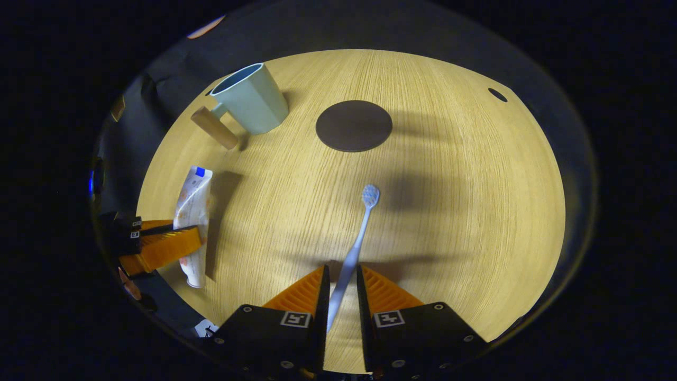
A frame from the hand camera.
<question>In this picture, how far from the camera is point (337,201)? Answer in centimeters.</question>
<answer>From the lens, point (337,201) is about 17.4 cm away.</answer>
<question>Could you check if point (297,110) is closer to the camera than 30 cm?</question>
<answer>Yes.</answer>
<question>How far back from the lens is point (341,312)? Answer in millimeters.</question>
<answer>The z-distance from the camera to point (341,312) is 150 mm.</answer>
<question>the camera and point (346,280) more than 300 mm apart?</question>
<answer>No.</answer>
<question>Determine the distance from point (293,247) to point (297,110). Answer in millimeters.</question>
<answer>The 3D distance between point (293,247) and point (297,110) comes to 206 mm.</answer>
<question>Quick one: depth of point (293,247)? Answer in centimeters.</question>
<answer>In camera coordinates, point (293,247) has a depth of 17.3 cm.</answer>
